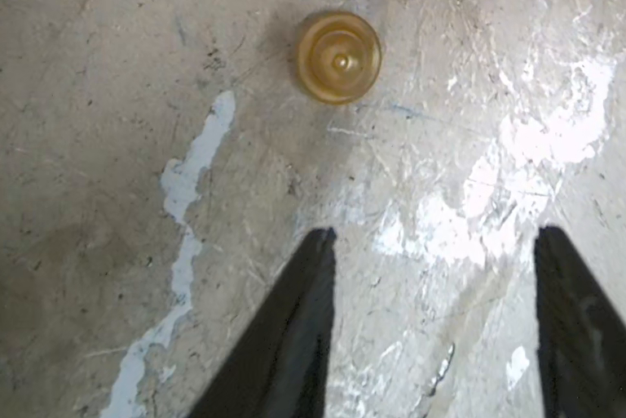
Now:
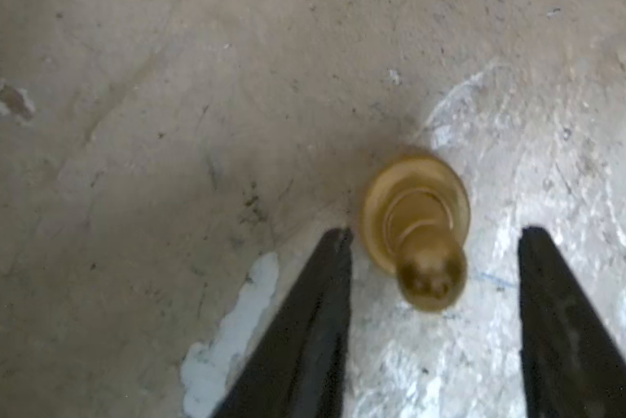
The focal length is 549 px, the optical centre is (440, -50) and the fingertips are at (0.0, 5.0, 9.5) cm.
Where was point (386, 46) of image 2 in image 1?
out of view
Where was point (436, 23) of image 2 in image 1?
out of view
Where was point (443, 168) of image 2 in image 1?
[362, 22]
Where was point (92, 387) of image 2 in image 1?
[91, 192]
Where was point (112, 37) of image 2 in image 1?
out of view
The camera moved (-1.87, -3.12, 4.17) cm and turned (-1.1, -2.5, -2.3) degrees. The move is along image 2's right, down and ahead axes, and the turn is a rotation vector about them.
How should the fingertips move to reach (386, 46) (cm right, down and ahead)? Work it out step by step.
In image 1: out of view, so can't triangulate
Depth ≈ 13.6 cm
Right of the camera ≈ -1.3 cm
Down from the camera ≈ 2.2 cm
From the fingertips = (right, down, depth) - fingertips = (-1.3, 2.2, 13.6) - (0.0, 5.0, 9.5) = (-1.3, -2.8, 4.1) cm
Would the fingertips close on that exact spot? no
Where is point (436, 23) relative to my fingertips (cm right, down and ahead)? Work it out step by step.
In image 1: out of view, so can't triangulate
Depth ≈ 13.9 cm
Right of the camera = (x - centre x) * depth / focal length = (436 - 440) * 13.9 / 549 = -0.1 cm
Down from the camera = (y - centre y) * depth / focal length = (23 - (-50)) * 13.9 / 549 = 1.8 cm
From the fingertips = (right, down, depth) - fingertips = (-0.1, 1.8, 13.9) - (0.0, 5.0, 9.5) = (-0.1, -3.2, 4.4) cm
Would the fingertips close on that exact spot? no
